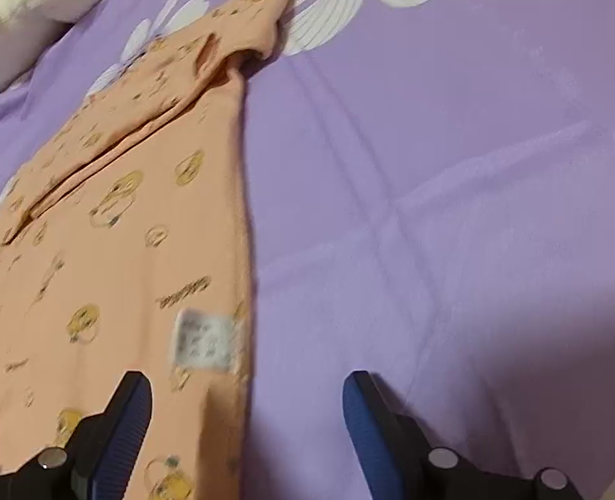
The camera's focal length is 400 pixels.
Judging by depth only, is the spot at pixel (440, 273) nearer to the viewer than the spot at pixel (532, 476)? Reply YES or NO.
NO

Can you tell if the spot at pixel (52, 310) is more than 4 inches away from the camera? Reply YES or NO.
YES

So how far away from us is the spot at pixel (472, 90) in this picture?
approximately 6.0 inches

